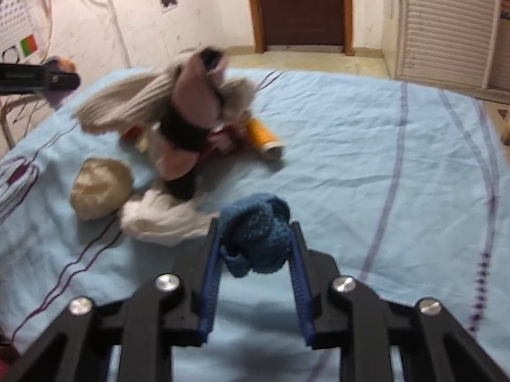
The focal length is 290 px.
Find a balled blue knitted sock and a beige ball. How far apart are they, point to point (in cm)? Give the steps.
Balled blue knitted sock: at (255, 230), depth ~ 10.4 cm
Beige ball: at (101, 187), depth ~ 17.9 cm
Gap in the image plane ~ 10.7 cm
Depth gap = 17.9 - 10.4 = 7.5 cm
Straight-line distance = sqrt(gap in the image plane**2 + depth gap**2) = sqrt(10.7**2 + 7.5**2) = 13.1 cm
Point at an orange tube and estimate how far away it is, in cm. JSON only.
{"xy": [264, 138], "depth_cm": 23.1}
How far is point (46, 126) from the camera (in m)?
0.347
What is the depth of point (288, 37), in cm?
247.7
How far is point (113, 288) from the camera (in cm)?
15.0
